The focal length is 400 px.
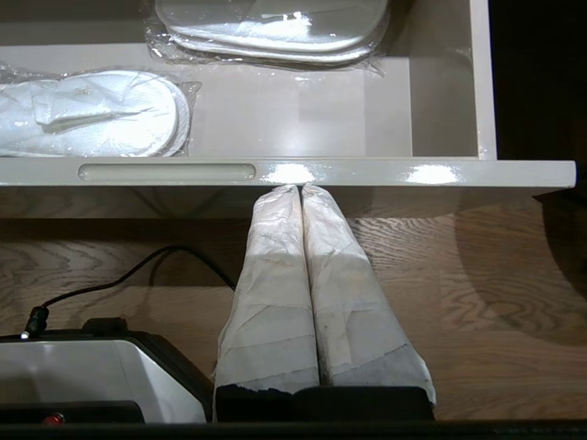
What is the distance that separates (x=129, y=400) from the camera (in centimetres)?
57.5

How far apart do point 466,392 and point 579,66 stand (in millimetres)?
777

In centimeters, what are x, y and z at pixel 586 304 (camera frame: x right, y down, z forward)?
(62.7, 18.2, 88.9)

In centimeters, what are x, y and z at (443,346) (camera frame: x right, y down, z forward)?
(31.4, 26.6, 85.5)

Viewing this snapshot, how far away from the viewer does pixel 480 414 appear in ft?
2.803

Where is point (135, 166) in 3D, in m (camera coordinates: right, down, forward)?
(-0.109, -0.037, 0.267)

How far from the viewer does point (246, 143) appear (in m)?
0.468

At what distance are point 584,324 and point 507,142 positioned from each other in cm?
42.4

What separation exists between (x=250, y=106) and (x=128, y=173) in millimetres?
240

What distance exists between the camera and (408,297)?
86.1 centimetres

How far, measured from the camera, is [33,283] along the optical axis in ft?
2.671

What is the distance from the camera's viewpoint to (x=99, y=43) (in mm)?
471

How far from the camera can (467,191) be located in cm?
29.6

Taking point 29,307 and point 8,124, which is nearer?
point 8,124

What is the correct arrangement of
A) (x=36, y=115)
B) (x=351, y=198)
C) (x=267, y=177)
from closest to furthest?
(x=267, y=177)
(x=351, y=198)
(x=36, y=115)

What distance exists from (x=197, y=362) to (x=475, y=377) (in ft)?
1.910

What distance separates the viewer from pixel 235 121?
18.52 inches

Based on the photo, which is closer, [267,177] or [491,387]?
[267,177]

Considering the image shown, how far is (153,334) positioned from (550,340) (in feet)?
2.750

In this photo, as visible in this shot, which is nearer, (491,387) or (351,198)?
(351,198)

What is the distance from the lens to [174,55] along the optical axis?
473 mm

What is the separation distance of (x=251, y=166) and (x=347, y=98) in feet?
0.841

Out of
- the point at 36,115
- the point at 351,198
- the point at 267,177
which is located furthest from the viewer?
the point at 36,115
